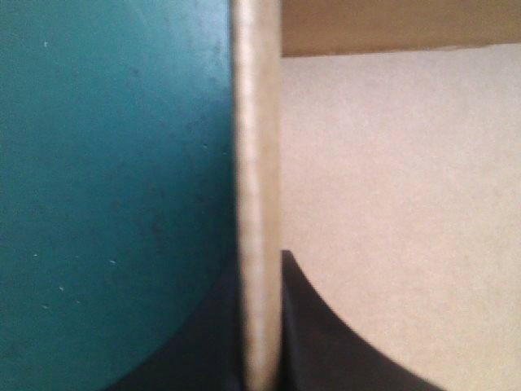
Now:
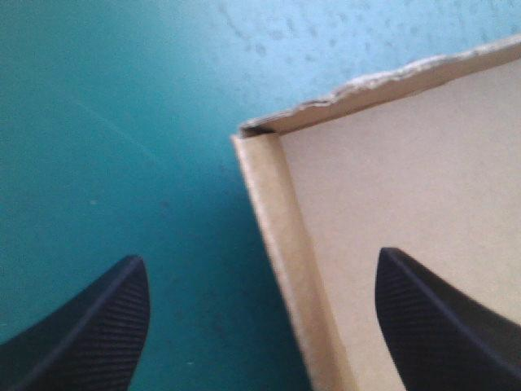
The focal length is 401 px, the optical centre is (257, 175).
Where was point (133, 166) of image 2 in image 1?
[105, 11]
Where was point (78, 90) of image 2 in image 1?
out of view
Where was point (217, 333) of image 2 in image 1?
[155, 236]
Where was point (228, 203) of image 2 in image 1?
[209, 92]
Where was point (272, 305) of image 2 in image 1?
[225, 220]
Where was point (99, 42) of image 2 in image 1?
out of view
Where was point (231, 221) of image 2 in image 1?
[207, 114]
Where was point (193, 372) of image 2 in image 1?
[114, 272]
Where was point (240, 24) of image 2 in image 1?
out of view
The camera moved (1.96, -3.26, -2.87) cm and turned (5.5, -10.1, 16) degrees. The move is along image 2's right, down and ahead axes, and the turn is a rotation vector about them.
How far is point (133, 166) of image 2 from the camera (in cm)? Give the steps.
In image 1: (105, 11)
Lens distortion: small
Corrected for the turn = (105, 11) rotated by (-5.5, 10.1, -16) degrees = (154, 96)
Shift in y = 96 - 166 = -70 px
Pixels from centre = 96 - 175 = -79 px
Depth = (focal length * move down - pixels from centre * move ahead) / shift = (401 * (-3.26) - (-79) * (-2.87)) / (-70) = (-1307.26 - 226.73) / (-70) = -1533.99 / (-70) = 21.9 cm
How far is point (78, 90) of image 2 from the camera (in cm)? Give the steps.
In image 1: out of view, so can't triangulate
Depth ≈ 22.1 cm
